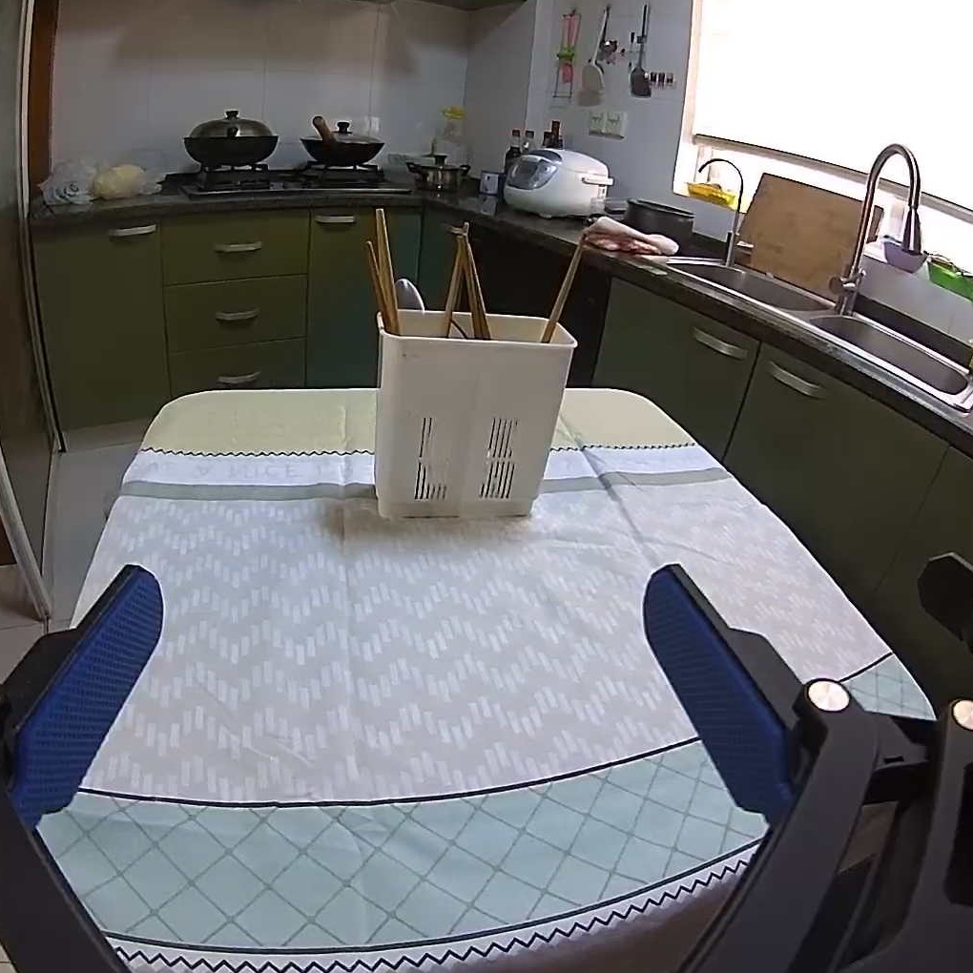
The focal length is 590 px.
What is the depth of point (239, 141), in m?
1.69
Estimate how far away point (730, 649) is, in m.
0.08
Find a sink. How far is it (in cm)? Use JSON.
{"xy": [884, 339], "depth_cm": 93.2}
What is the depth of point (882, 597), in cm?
68.7
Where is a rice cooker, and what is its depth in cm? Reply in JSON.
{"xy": [557, 181], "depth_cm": 157.6}
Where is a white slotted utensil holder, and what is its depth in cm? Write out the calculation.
Location: (469, 429)
Endpoints: (377, 412), (556, 420)
Size in the image = √((556 - 377)² + (420 - 412)²) = 179 px
Physical size ≈ 13.7 cm
Distance = focal length × physical size / size in the image = 590 × 13.7 / 179 = 45.2 cm
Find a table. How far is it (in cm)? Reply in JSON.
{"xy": [407, 739], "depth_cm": 28.9}
